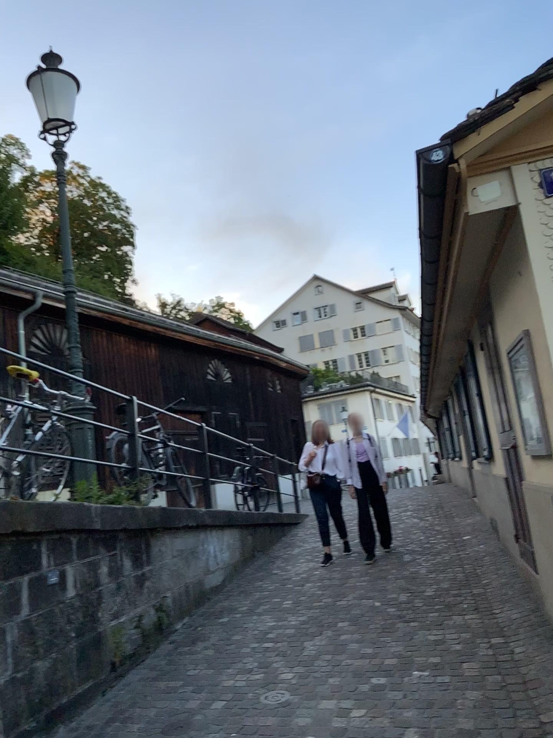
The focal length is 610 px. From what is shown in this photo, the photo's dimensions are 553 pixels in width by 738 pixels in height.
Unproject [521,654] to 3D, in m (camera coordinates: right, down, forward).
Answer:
(1.54, 1.83, 3.84)

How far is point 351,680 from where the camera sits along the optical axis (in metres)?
3.78

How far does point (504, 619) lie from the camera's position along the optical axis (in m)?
4.46

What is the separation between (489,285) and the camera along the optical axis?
4289 millimetres

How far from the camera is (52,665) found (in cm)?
365

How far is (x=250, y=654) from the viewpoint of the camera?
14.5ft

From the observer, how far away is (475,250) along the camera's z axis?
3.89 metres

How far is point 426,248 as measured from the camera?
4281mm

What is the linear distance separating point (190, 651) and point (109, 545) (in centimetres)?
103

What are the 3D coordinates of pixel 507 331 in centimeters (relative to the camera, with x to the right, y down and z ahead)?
(151, -19, 401)

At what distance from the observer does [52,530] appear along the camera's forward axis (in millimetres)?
3783

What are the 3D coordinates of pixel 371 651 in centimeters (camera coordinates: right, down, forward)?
(66, 198, 420)

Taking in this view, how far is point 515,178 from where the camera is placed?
331 centimetres

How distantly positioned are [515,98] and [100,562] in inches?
153
